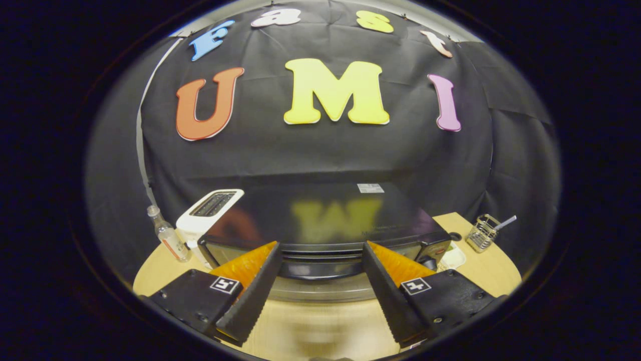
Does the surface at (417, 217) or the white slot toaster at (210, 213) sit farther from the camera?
the white slot toaster at (210, 213)
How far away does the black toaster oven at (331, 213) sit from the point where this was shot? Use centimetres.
22.8 centimetres
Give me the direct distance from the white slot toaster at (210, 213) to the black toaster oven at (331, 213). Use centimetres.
25.8 centimetres
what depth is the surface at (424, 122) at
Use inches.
18.8 inches
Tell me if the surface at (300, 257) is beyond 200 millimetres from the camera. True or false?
false
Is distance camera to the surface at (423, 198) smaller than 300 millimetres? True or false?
false
